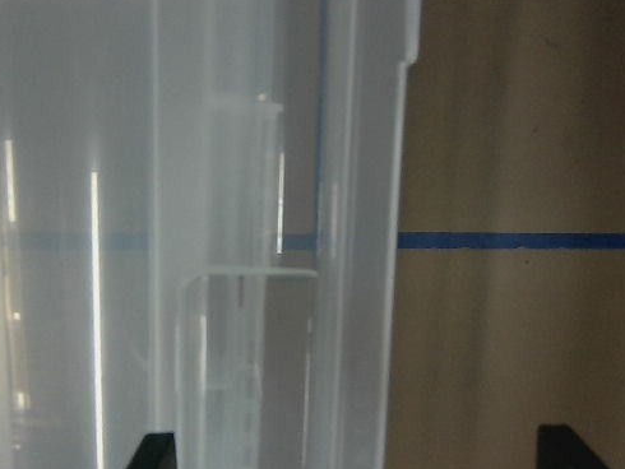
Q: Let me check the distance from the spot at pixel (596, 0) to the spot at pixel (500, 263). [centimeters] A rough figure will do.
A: 16 cm
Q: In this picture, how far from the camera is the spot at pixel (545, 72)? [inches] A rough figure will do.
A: 13 in
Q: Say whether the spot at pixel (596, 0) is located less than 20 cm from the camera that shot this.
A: no
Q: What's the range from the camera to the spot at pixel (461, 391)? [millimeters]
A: 371 mm
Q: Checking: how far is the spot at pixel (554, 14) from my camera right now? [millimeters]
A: 331 mm
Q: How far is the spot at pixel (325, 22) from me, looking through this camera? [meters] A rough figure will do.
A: 0.32 m
